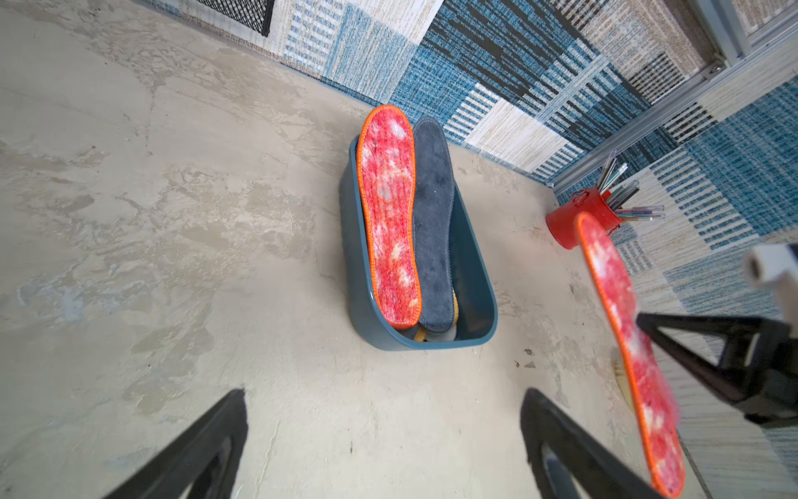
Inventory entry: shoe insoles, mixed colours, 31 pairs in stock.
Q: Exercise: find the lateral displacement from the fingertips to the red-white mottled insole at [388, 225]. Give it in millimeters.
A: Right: 2 mm
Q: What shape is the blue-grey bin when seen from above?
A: It is a long rectangle with rounded corners.
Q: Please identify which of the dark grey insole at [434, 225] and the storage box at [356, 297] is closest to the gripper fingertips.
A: The storage box
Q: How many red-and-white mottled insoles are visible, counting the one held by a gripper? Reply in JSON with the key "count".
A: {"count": 2}
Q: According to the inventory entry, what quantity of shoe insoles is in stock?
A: 31 pairs
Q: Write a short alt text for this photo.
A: Robot gripper holding an insole near a bin
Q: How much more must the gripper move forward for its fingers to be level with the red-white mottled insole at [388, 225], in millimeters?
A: 213 mm
